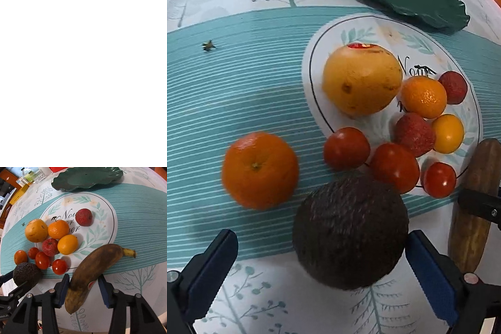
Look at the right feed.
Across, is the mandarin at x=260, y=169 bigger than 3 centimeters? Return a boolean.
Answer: True
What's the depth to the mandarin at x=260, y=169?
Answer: 10.9 centimeters
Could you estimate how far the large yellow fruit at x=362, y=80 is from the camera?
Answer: 11.8 centimeters
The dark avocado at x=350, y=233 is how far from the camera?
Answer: 8.6 centimeters
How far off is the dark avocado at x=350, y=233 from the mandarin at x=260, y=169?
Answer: 5.6 centimeters
